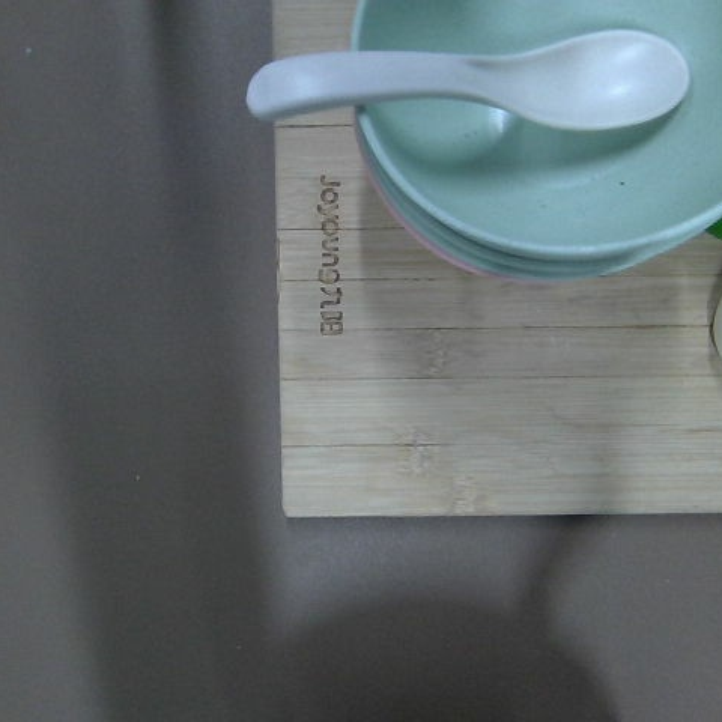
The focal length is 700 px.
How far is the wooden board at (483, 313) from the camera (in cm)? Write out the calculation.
True span: about 19.7 cm
Edges: (279, 313), (712, 313)
Span in pixels = 712 - 279 = 433 px
Depth = focal length * true span / span in pixels = 700 * 19.7 / 433 = 31.8 cm
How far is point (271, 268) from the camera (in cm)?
32.6
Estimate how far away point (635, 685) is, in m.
0.34
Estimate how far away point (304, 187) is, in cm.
31.4
